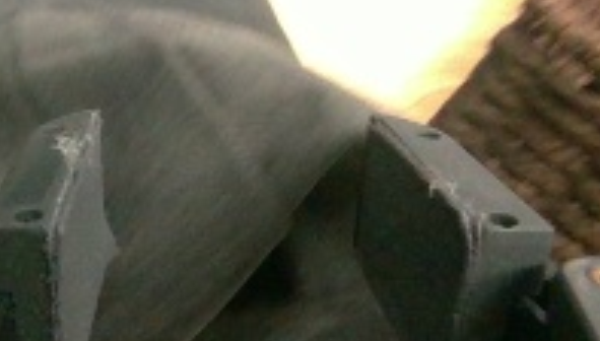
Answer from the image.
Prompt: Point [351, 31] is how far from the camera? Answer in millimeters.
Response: 390 mm

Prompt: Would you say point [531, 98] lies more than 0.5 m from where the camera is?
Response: No

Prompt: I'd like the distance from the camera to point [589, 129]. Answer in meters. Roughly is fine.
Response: 0.21 m

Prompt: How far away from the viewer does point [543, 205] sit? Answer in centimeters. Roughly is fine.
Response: 23 cm

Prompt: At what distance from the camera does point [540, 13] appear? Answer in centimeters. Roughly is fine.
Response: 21 cm

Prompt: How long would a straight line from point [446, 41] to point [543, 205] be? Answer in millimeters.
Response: 209 mm

